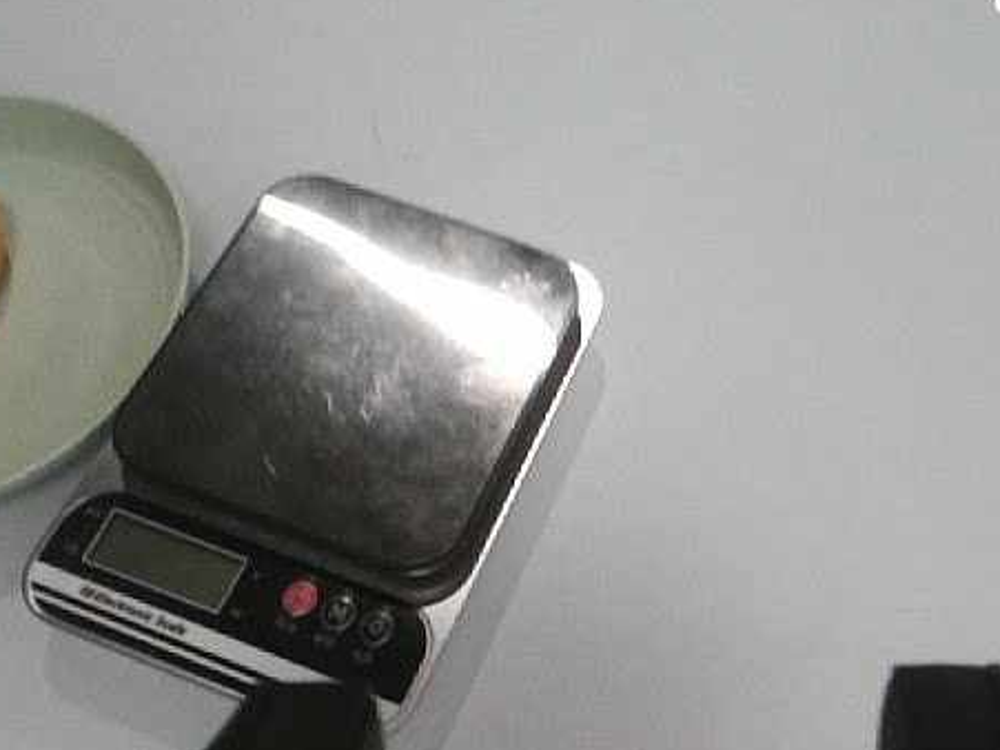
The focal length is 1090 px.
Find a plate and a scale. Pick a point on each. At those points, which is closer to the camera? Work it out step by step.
Plate: pixel (87, 305), depth ≈ 45.5 cm
Scale: pixel (329, 436), depth ≈ 39.2 cm
Depths: 39.2 < 45.5
Answer: scale
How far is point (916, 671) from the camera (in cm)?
11.6
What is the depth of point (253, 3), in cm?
54.7
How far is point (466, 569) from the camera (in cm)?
38.2
